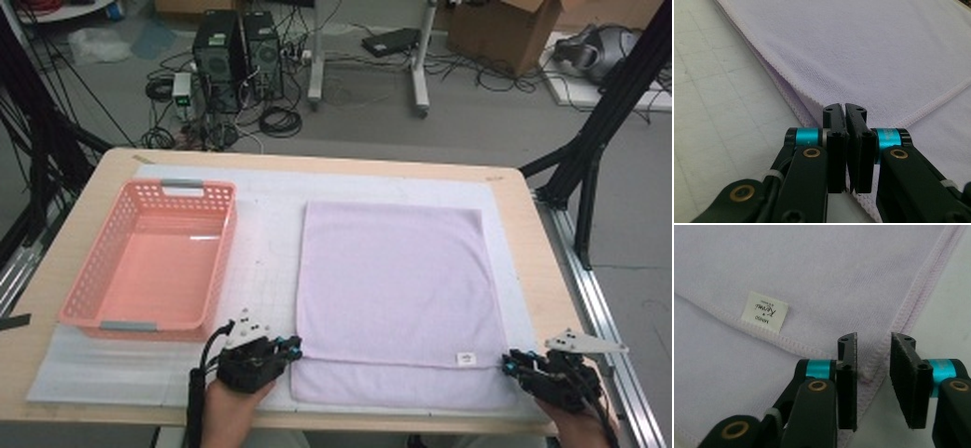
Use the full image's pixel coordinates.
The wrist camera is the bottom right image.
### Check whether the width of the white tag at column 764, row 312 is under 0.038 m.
Yes.

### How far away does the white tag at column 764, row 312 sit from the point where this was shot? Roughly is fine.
12 cm.

